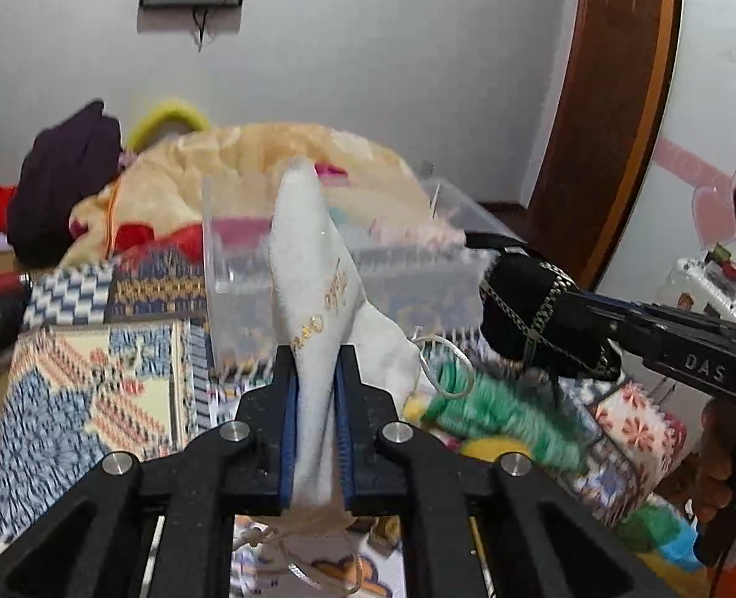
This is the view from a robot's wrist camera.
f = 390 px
Distance of the spot at x=151, y=439 from the lens (metres)?
0.192 m.

Determine the distance from the spot at x=151, y=439 to the spot at x=359, y=502. (Unit: metres)
0.181 m.

I'd like the distance from the camera to the spot at x=288, y=219. (Unit: metres)
0.121 m.

Determine the distance from the spot at x=198, y=115 to the spot at x=529, y=288. (Unit: metres)
1.532 m.

Can you tell how far the spot at x=529, y=288 is from the camera (metres)?
0.211 m.

Is the distance from the camera to the spot at x=163, y=165 smaller than the distance from the camera to the spot at x=504, y=194? Answer yes or no.
Yes.

